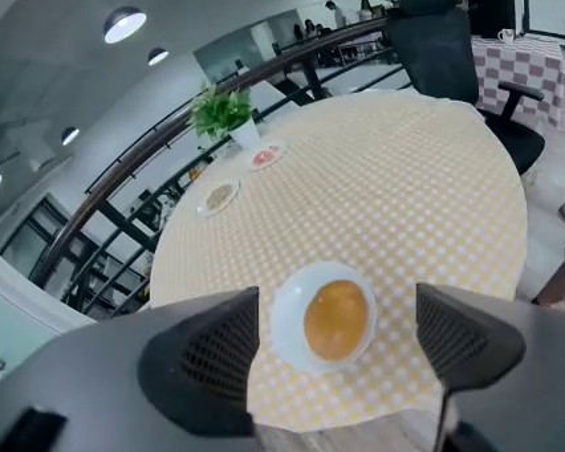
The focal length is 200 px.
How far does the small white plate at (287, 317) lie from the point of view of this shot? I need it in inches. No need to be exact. 12 inches
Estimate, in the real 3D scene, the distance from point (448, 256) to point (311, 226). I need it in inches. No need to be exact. 10 inches
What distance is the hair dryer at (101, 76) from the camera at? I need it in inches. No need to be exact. no hair dryer visible
